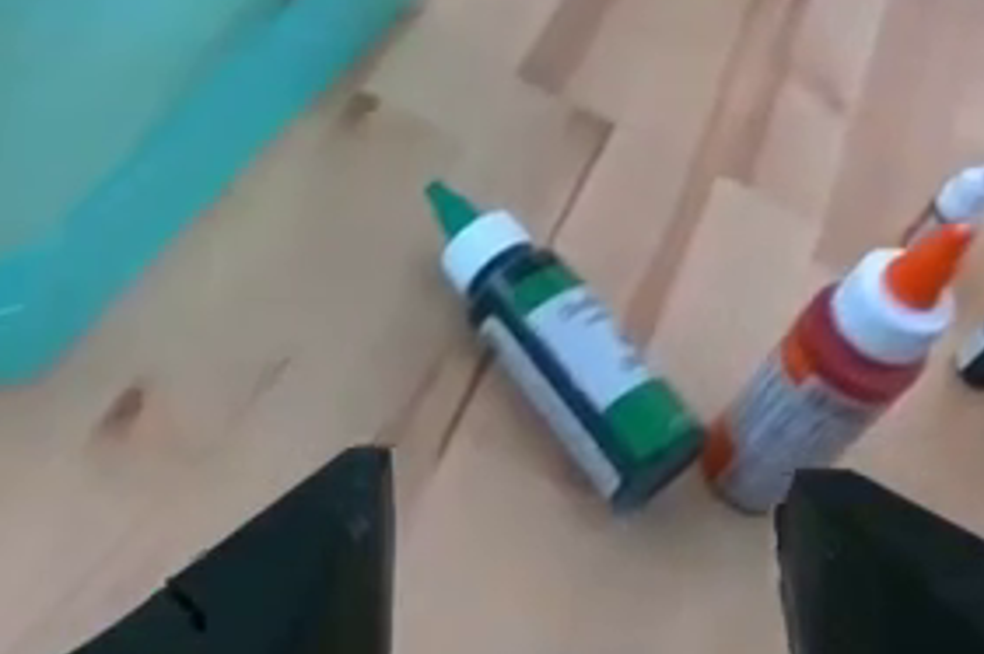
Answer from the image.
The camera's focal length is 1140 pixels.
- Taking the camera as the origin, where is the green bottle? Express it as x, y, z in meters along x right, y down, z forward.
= [0.033, 0.031, 0.317]
